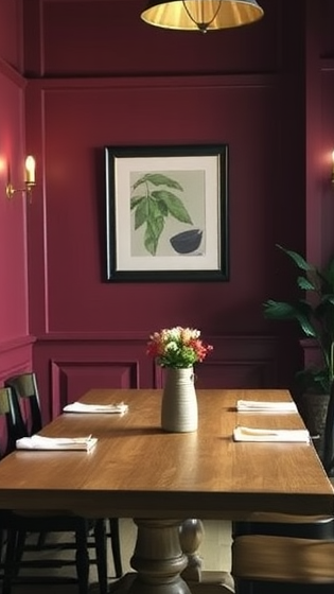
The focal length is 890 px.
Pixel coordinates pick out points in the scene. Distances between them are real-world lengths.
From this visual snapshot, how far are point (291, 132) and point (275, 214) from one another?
499 millimetres

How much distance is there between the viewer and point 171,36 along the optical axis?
5.36 meters

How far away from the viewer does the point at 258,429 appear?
3348mm

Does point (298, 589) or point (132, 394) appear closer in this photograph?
point (298, 589)

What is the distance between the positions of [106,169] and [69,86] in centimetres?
54

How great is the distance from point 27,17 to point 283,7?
153cm

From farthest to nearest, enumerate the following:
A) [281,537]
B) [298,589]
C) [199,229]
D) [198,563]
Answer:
[199,229] > [198,563] > [281,537] > [298,589]

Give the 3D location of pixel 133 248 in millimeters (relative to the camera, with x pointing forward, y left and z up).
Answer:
(5384, 205, 290)

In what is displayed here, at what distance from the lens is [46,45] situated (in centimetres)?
538

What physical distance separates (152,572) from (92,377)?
8.54 feet

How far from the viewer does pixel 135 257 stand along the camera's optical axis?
539cm

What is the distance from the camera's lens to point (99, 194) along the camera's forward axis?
5400 millimetres

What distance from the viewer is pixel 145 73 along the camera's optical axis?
536cm

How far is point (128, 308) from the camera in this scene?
5.41 metres

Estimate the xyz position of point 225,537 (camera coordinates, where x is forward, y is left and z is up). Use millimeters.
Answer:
(4607, -302, -1246)

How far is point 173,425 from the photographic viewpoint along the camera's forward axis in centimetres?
329

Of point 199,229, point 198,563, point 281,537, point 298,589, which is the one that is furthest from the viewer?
point 199,229

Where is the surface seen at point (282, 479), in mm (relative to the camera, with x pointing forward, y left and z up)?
(2509, -326, -516)

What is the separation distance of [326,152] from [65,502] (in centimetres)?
332

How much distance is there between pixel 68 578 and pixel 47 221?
2.51m

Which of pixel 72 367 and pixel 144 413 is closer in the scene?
pixel 144 413

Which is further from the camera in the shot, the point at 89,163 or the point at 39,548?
the point at 89,163

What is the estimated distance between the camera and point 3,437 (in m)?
4.66
